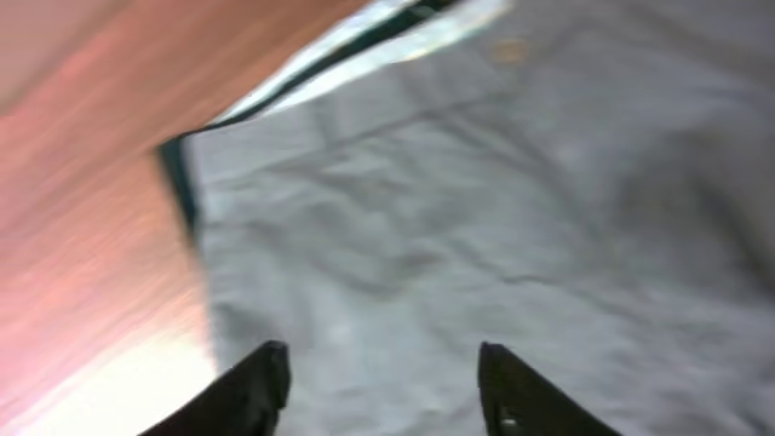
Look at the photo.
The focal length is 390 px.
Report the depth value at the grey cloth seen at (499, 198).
roughly 8.8 inches
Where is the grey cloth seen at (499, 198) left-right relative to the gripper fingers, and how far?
right by 2.6 inches
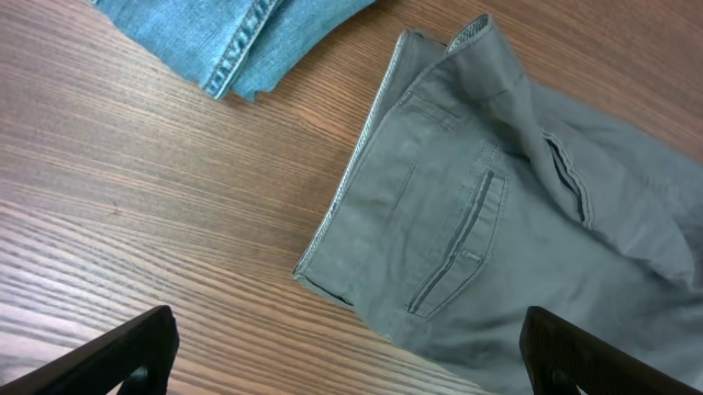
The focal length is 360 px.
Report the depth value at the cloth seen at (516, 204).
roughly 11.8 inches
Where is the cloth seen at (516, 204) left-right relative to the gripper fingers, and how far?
right by 5.5 inches
